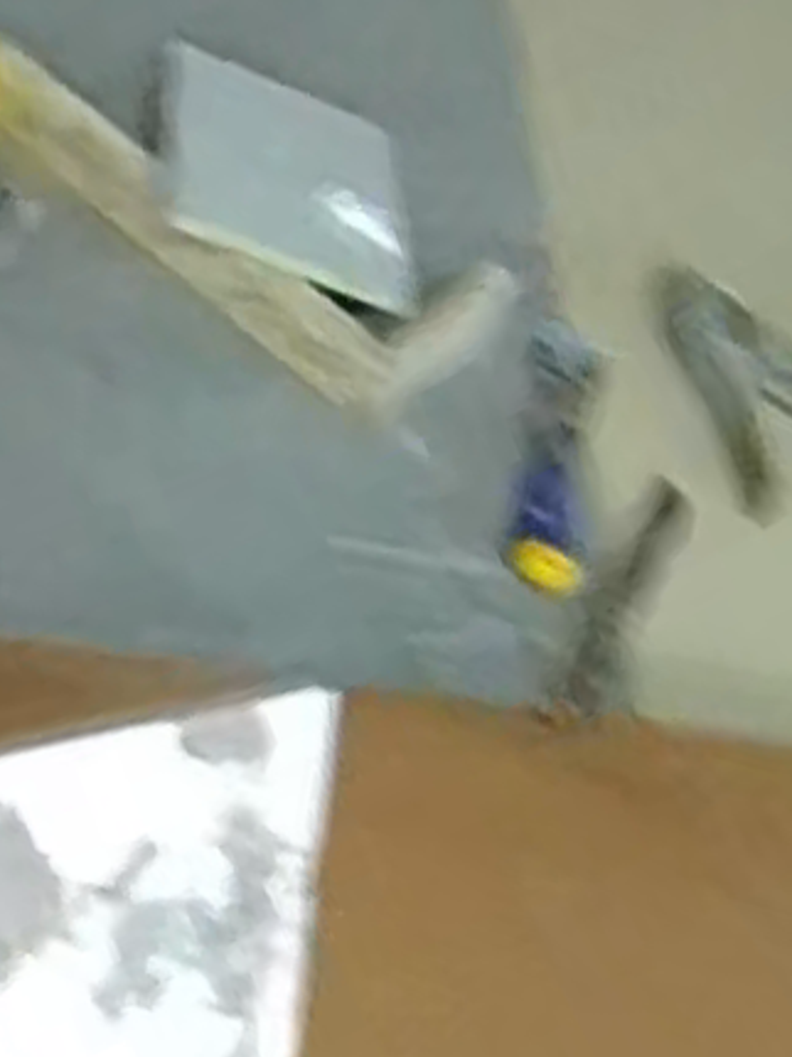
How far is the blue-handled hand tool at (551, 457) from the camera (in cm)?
87.2
